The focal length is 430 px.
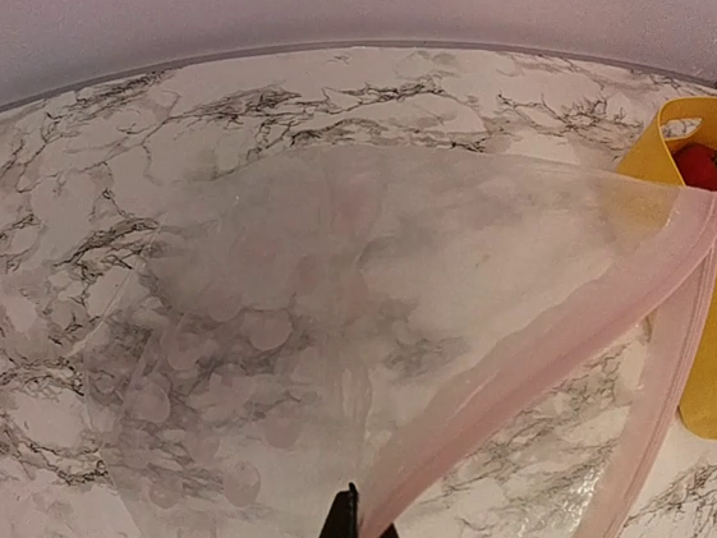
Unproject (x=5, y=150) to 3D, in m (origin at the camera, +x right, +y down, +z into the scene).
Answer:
(-0.389, -0.136, 0.355)

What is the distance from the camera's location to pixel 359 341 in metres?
0.320

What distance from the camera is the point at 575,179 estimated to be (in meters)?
0.387

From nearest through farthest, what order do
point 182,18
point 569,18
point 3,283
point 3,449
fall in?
point 3,449 < point 3,283 < point 182,18 < point 569,18

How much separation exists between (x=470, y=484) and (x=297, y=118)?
0.346 m

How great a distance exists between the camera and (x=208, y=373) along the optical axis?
0.992 ft

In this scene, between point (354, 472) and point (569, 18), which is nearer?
point (354, 472)

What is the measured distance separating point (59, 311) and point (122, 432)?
0.119m

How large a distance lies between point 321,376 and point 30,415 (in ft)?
0.837

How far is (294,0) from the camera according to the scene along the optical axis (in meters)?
0.378

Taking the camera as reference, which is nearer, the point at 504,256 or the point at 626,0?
the point at 504,256

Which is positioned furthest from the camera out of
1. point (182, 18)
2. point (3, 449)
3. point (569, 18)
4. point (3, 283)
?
point (569, 18)

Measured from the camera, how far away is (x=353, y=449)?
0.292m

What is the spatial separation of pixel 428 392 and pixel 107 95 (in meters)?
0.431

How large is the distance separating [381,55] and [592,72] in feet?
0.876

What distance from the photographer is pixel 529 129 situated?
0.400 m

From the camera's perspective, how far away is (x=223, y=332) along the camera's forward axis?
0.313 metres

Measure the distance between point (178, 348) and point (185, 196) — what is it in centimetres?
13.1

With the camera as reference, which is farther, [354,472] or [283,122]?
[283,122]

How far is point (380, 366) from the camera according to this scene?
1.033 ft

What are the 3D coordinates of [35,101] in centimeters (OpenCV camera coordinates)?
(-37.4, -19.8, 37.9)

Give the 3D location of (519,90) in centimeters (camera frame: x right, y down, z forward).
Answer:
(17.3, -19.4, 41.8)

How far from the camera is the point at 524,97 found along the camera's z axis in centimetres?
41.5
